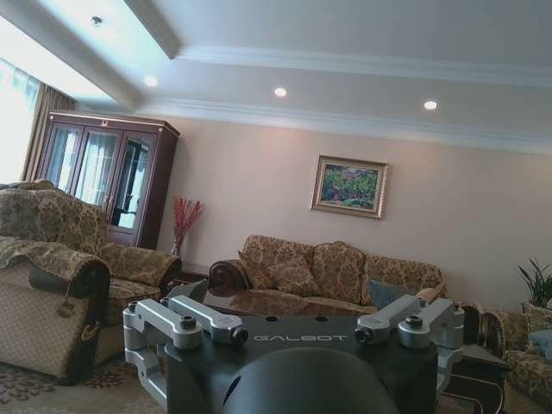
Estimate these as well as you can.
> Say the depth of the point at (135, 131). [centimetres]
393
> depth of the point at (207, 44)
[centimetres]
320
> distance from camera to the point at (263, 302), in centimetres?
221
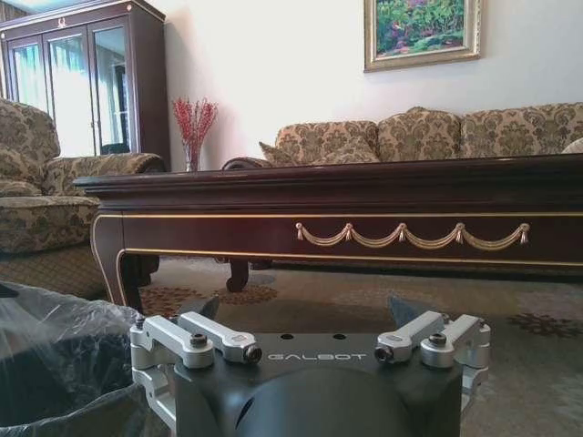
> Say the depth of the point at (88, 263). [centimetres]
148
> depth of the point at (218, 82)
[centimetres]
314
> distance from camera to the point at (219, 180), in centimetres?
83
